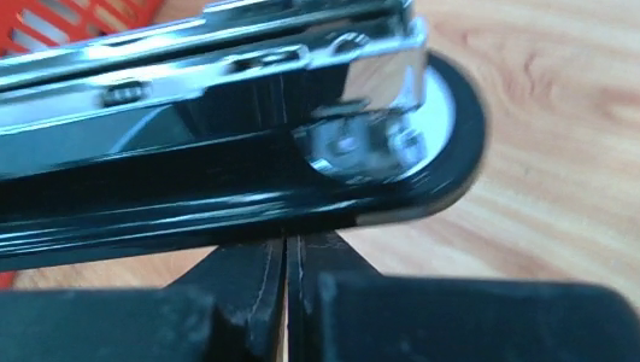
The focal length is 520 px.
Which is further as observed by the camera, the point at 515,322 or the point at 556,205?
the point at 556,205

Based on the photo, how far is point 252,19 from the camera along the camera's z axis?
0.296 ft

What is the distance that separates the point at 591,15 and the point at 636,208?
105mm

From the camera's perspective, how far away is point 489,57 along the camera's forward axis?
0.978 feet

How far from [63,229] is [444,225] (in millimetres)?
221

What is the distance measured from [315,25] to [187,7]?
14.68 inches

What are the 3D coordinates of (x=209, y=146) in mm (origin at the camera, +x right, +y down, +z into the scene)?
(-20, -6, 93)

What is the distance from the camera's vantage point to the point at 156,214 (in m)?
0.101

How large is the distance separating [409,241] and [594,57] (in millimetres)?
137

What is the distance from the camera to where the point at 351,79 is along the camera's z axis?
0.287 ft

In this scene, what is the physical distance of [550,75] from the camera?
0.281 meters

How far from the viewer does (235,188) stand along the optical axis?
10.1cm

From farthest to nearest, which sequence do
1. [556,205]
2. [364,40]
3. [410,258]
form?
[410,258] > [556,205] > [364,40]

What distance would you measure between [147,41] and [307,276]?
0.051m

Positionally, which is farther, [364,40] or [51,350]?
[364,40]

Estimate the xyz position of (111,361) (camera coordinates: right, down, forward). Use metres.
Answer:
(-0.013, 0.011, 0.032)

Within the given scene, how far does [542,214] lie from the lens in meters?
0.267

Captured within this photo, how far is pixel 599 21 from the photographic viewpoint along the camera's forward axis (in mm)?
276

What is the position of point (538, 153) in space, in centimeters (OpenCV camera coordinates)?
(11.3, -1.5, 27.5)

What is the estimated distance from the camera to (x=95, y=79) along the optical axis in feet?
0.297

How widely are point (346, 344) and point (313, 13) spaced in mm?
69

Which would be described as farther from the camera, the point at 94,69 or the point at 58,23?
the point at 58,23

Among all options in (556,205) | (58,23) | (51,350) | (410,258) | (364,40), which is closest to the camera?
(51,350)
